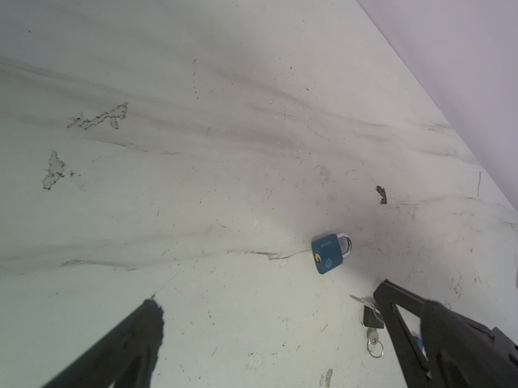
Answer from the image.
* **the small blue padlock seen at [329, 256] lateral position vs fingertips:** 0.045 meters right
* **the small blue padlock seen at [329, 256] approach depth from the gripper tips:** 0.183 meters
